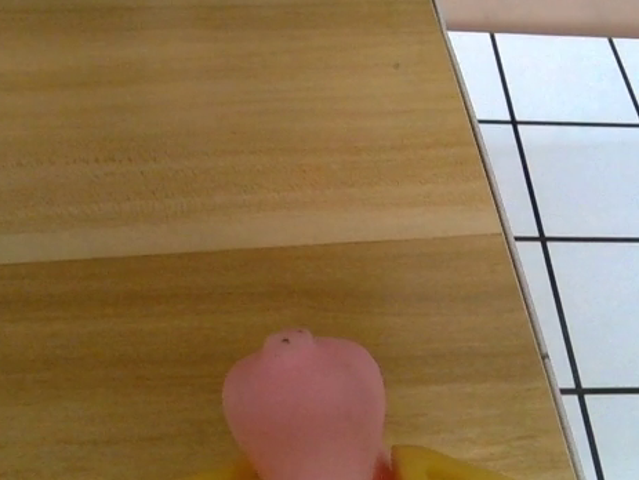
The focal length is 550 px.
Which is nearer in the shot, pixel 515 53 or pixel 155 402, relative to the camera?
pixel 155 402

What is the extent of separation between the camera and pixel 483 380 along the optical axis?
13.3 centimetres

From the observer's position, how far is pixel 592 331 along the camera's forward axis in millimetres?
317

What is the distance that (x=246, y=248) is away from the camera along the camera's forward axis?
150mm

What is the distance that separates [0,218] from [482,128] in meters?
0.329

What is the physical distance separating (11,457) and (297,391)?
82 millimetres

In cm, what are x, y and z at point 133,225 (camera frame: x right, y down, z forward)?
(-5.2, -0.4, 15.2)

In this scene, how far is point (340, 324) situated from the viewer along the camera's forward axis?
0.139m

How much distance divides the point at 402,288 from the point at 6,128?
12.9cm

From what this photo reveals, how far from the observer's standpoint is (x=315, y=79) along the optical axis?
7.28 inches

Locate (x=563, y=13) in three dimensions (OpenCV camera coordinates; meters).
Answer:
(0.199, -0.184, 0.451)

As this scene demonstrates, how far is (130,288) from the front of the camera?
0.142m

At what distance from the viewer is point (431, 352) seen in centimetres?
13.6

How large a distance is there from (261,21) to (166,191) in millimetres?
79

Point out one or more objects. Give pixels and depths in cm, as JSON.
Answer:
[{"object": "light wooden shelf", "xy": [90, 119], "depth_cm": 17.2}, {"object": "rounded pink plastic pig", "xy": [304, 422], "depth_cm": 7.7}]

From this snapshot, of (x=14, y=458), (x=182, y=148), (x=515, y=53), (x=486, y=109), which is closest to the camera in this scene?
(x=14, y=458)

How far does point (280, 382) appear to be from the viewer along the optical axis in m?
0.080

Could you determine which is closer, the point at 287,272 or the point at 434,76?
the point at 287,272
